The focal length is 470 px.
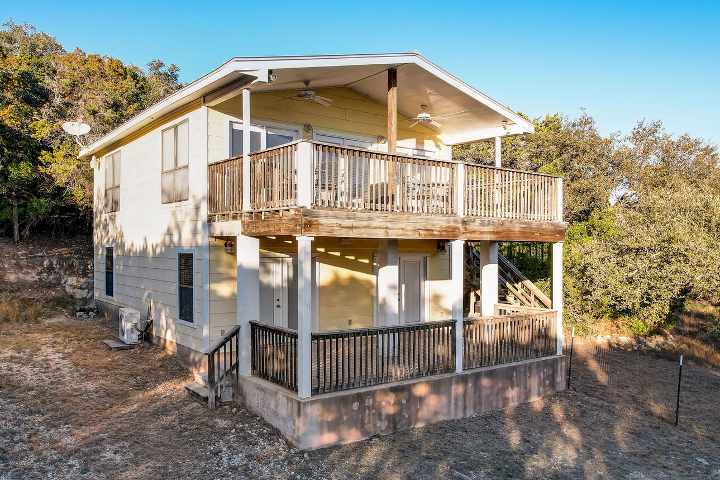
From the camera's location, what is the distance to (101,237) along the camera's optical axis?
1539 cm

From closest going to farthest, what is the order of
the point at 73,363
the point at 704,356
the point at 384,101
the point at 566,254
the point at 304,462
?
the point at 304,462 → the point at 73,363 → the point at 384,101 → the point at 704,356 → the point at 566,254

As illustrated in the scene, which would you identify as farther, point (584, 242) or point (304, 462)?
point (584, 242)

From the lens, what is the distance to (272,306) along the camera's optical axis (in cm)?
1028

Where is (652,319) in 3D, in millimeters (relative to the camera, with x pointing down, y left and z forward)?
(2492, -9172, 15345)

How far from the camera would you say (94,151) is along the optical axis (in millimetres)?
14767

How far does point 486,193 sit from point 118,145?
35.8 feet

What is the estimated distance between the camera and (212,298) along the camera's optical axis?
922 cm

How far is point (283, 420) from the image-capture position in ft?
22.7

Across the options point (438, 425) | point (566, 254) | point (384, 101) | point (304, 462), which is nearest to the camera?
point (304, 462)

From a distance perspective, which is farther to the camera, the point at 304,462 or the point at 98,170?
the point at 98,170

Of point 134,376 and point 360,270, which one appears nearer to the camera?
point 134,376

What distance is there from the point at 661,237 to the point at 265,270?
488 inches

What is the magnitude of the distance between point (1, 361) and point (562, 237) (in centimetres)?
1271

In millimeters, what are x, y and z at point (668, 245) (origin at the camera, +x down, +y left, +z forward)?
(149, -9423, 14969)

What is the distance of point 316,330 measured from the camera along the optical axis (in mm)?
10497

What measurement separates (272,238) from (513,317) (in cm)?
524

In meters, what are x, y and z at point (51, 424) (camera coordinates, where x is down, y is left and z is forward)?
(2.83, 4.72, 6.91)

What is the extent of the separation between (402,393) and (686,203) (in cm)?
1362

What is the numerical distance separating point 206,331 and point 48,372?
138 inches

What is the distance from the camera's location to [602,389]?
1062cm

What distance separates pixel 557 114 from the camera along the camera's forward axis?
1165 inches

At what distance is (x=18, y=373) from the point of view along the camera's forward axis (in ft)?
30.2
